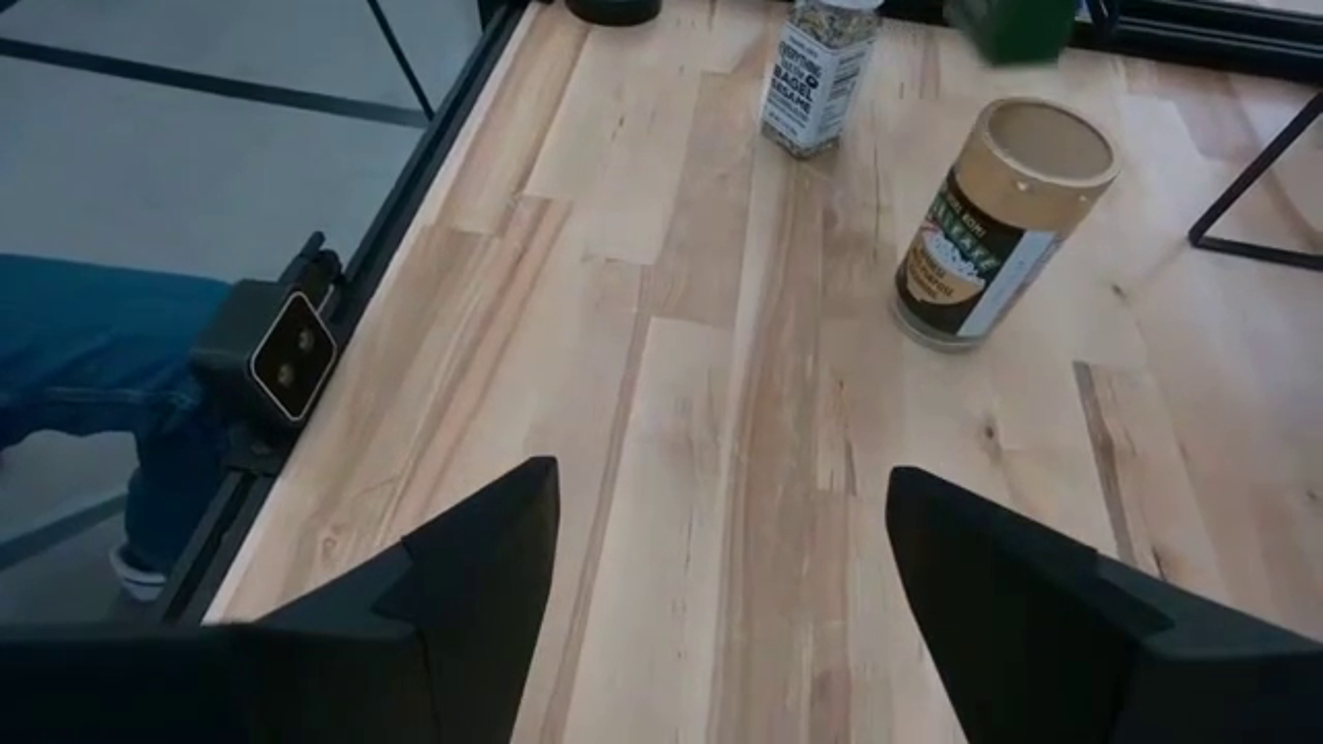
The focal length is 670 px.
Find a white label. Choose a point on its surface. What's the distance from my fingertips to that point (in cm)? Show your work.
Where the fingertips would meet: at (728, 489), depth ≈ 10.9 cm
White label: at (815, 73), depth ≈ 37.8 cm
Ahead = object depth − fingertip depth = 37.8 − 10.9 = 26.9 cm
Right of the fingertips ≈ 7.6 cm
Down from the fingertips ≈ -19.0 cm
Distance = √(ahead² + right² + down²) = √(26.9² + 7.6² + (-19.0)²) = 33.8 cm
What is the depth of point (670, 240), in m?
0.379
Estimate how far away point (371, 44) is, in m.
1.928
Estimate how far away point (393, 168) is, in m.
1.637
